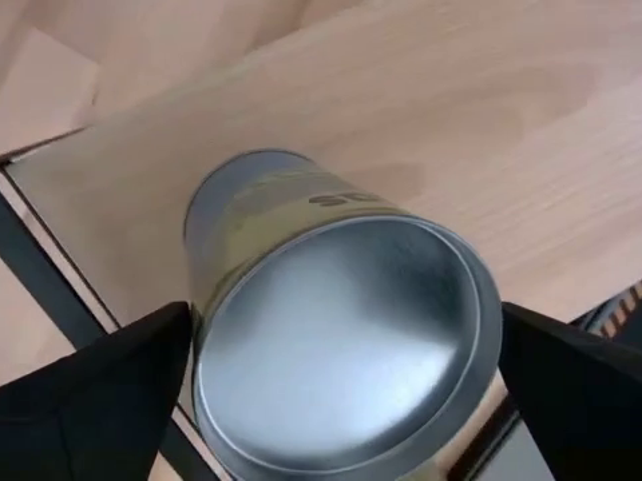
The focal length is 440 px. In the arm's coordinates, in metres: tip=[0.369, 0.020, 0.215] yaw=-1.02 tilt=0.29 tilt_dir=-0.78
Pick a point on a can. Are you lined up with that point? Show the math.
Can: pixel (349, 307)
Going straight down, the gripper lands at: (341, 309)
Offset right in the image ≈ 0.001 m
Offset up in the image ≈ 0.000 m
Image right, in the arm's axes = (cos(yaw), sin(yaw)) = (cos(-1.02), sin(-1.02)) = (0.523, -0.852)
Image up, in the arm's axes = (-sin(yaw), cos(yaw)) = (0.852, 0.523)
Move = offset right · image right + offset up · image up = 0.001 · (0.523, -0.852) + 0.000 · (0.852, 0.523) = (0.001, -0.001) m
Goal = tip + move = (0.369, 0.020) + (0.001, -0.001) = (0.370, 0.019) m
Distance to move = √(0.001² + (-0.001)²) = 0.001 m
Lined up (within 0.02 m)? 0.001 < 0.02, so yes
